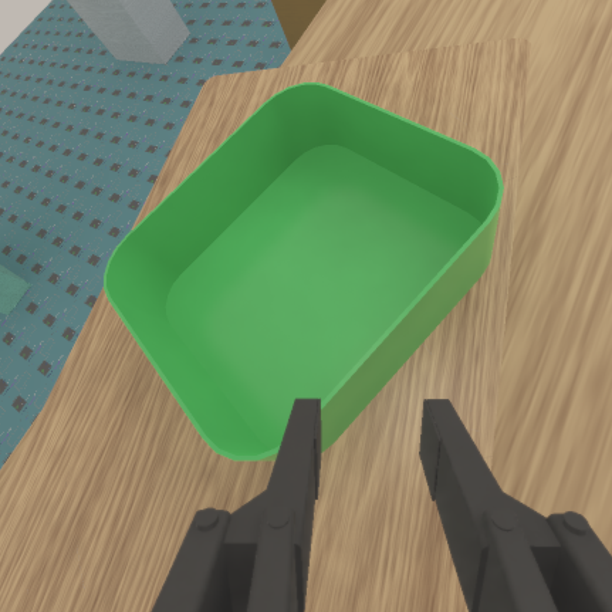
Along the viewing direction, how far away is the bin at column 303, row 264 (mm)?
291mm or so.
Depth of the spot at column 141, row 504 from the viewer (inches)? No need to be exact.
The spot at column 141, row 504 sits about 11in away.
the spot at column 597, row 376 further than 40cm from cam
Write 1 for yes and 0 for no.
0
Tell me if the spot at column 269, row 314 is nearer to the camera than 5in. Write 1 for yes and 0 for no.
0
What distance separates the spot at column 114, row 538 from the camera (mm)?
That's 265mm.
